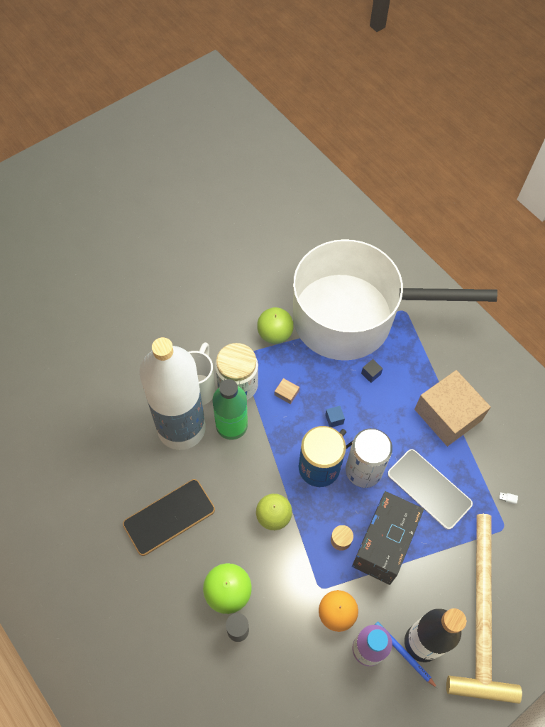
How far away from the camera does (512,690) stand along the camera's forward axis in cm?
119.1

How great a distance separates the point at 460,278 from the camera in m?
2.33

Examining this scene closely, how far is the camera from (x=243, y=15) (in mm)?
2833

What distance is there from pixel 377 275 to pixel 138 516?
64.0 cm

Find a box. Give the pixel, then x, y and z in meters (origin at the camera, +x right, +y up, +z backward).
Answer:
[451,407], at (0.315, -0.078, -1.362)

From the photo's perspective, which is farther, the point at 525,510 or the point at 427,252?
the point at 427,252

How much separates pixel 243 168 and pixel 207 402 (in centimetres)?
56.0

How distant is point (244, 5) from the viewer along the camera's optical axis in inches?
112.56

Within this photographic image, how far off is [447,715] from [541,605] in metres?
0.24

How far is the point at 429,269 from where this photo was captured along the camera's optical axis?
1572mm

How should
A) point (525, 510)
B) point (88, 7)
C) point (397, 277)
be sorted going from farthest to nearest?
point (88, 7)
point (397, 277)
point (525, 510)

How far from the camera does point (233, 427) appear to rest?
1350 millimetres

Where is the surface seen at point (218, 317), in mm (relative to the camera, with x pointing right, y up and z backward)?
(-106, 89, -1514)

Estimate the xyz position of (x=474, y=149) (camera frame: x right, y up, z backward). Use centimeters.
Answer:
(66.7, 70.7, -256.0)

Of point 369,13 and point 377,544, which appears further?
point 369,13

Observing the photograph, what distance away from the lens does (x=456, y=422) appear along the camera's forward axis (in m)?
1.35

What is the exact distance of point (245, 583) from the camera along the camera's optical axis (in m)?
1.23

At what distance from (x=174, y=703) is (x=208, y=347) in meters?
0.60

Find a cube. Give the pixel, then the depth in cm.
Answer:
(372, 370), 143.5 cm
